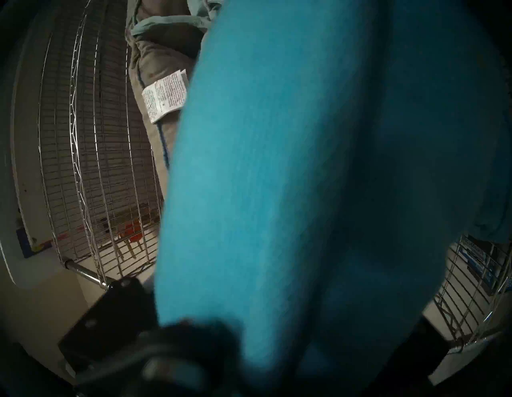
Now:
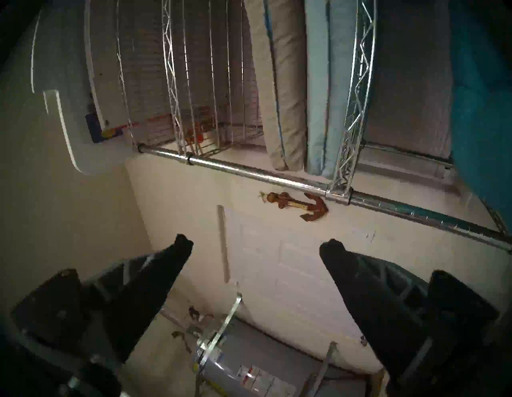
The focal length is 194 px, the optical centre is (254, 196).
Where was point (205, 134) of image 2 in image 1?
[146, 230]
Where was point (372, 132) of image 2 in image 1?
hidden
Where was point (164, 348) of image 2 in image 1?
out of view
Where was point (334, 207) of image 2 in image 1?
hidden
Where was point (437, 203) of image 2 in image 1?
hidden
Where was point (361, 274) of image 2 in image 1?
on the gripper
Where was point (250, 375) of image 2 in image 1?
out of view
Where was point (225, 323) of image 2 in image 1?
out of view
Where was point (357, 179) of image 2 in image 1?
hidden
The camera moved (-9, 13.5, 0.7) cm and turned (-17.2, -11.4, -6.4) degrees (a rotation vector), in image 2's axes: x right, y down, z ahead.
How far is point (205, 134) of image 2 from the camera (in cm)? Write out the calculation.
In image 1: (146, 230)
Lens distortion: too large to triangulate
Depth ≈ 96.2 cm
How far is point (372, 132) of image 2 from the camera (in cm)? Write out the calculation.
In image 1: hidden, so can't triangulate
Depth ≈ 71.6 cm
